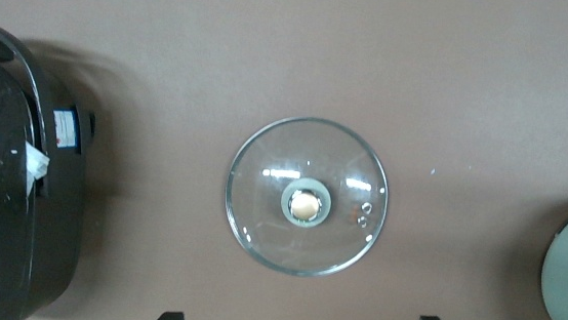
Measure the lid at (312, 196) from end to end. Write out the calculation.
Actual size ≈ 24.0 cm
Edges: (226, 196), (387, 196)
Size in the image = 387 − 226 = 161 px
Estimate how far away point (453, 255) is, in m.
0.608
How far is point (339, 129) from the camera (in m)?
0.579
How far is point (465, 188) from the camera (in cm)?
59.3
